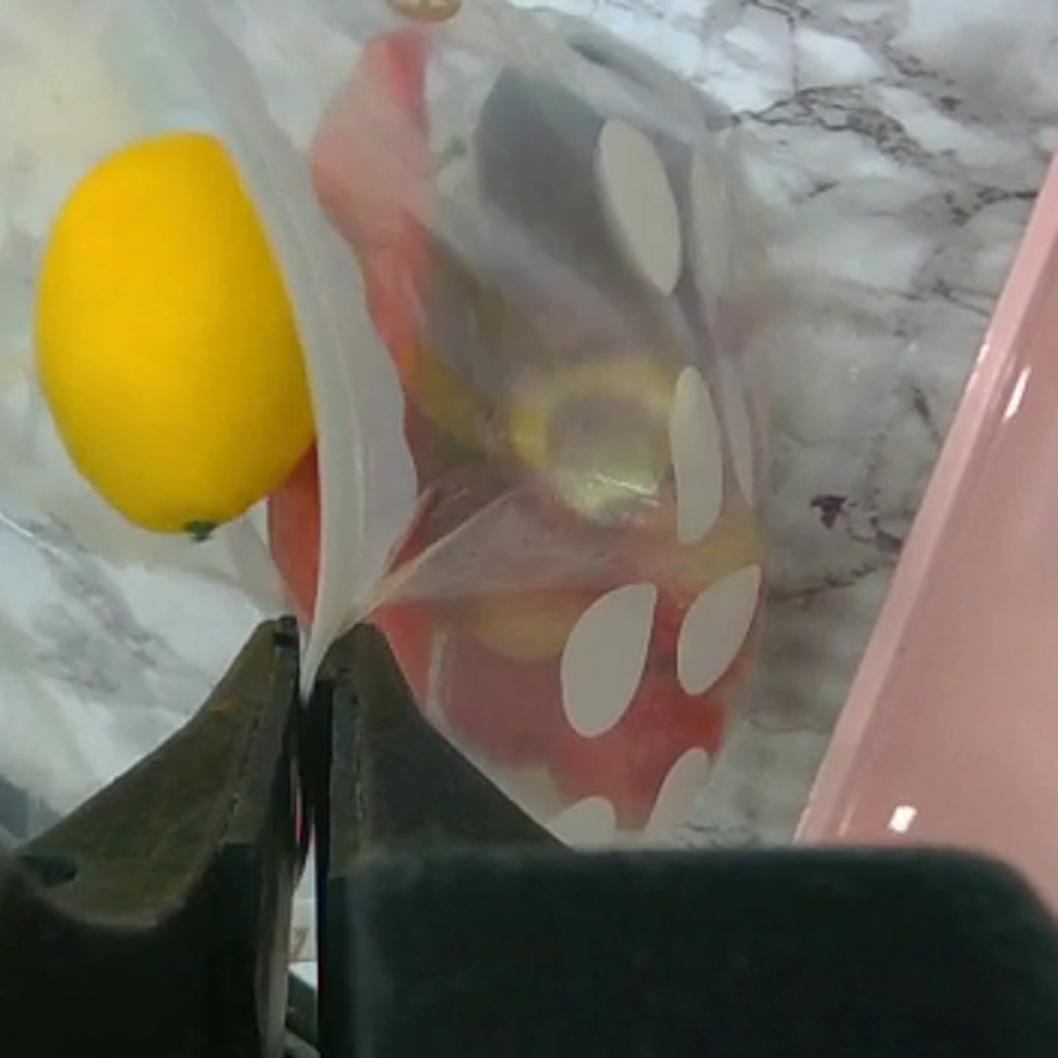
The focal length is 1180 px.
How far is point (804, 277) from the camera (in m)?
0.315
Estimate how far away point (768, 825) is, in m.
0.323
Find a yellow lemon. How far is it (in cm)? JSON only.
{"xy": [169, 361], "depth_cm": 21.4}
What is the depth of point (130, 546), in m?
0.411
